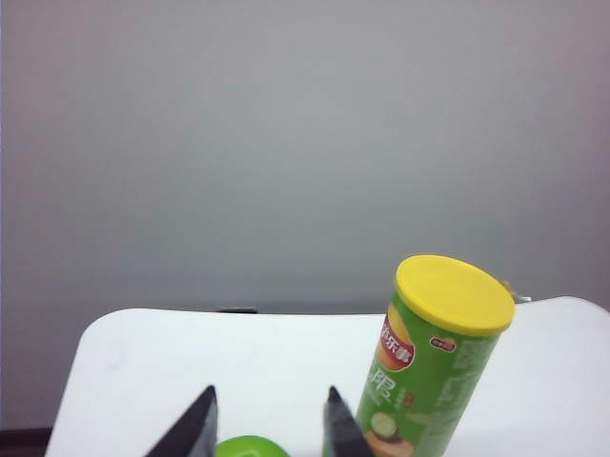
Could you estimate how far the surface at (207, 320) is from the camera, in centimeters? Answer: 49.8 centimeters.
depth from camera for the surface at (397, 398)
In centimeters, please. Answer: 27.5 centimeters.
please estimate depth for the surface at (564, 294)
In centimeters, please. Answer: 111.5 centimeters.
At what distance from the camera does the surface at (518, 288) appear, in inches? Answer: 42.2 inches.
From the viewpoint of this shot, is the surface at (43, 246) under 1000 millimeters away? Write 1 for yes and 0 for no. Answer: 1
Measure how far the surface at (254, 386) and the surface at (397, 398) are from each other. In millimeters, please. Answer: 193 millimeters.
